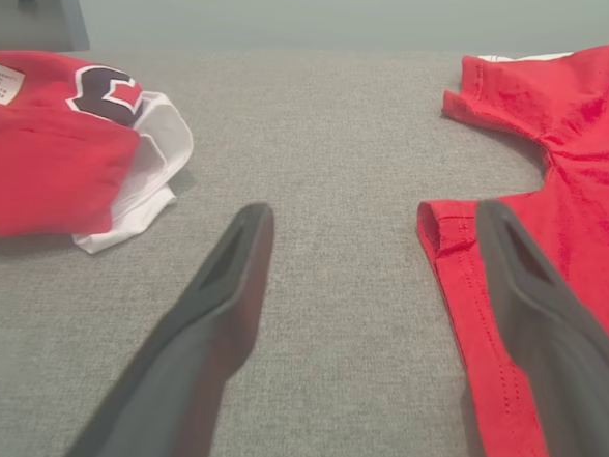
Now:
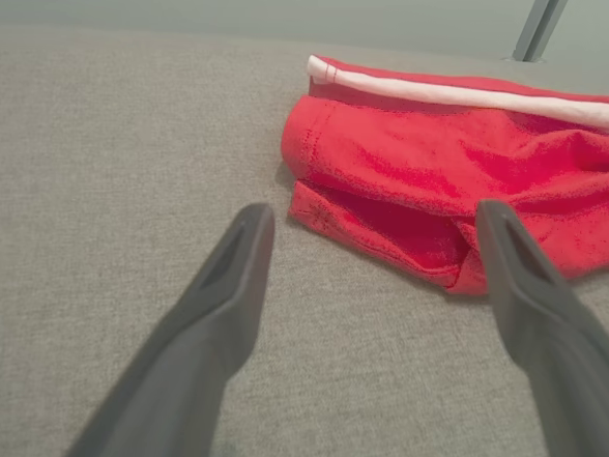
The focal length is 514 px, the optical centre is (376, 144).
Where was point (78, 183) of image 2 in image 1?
[317, 131]
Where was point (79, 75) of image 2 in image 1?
[309, 75]
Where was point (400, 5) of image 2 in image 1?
[554, 25]
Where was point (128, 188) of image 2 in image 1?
[347, 134]
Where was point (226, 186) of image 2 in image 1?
[409, 134]
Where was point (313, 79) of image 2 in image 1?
[470, 66]
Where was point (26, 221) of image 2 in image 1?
[290, 148]
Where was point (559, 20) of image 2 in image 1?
out of view
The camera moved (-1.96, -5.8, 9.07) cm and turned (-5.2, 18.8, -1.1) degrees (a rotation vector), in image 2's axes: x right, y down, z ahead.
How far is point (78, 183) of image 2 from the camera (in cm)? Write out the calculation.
Match in image 1: (317, 131)
Lens distortion: small
Without the rotation = (317, 131) rotated by (5.2, -18.8, 1.1) degrees = (132, 77)
Disparity in y = 77 - 183 = -106 px
Pixels from centre = 77 - 144 = -67 px
Depth = (focal length * move down - pixels from centre * move ahead) / disparity = (514 * (-5.8) - (-67) * 9.07) / (-106) = (-2981.2 - (-607.69)) / (-106) = -2373.51 / (-106) = 22.4 cm
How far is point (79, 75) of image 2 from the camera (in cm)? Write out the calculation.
Match in image 1: (309, 75)
Lens distortion: small
Without the rotation = (309, 75) rotated by (5.2, -18.8, 1.1) degrees = (122, 13)
Disparity in y = 13 - 75 = -62 px
Pixels from centre = 13 - 144 = -131 px
Depth = (focal length * move down - pixels from centre * move ahead) / disparity = (514 * (-5.8) - (-131) * 9.07) / (-62) = (-2981.2 - (-1188.17)) / (-62) = -1793.03 / (-62) = 28.9 cm
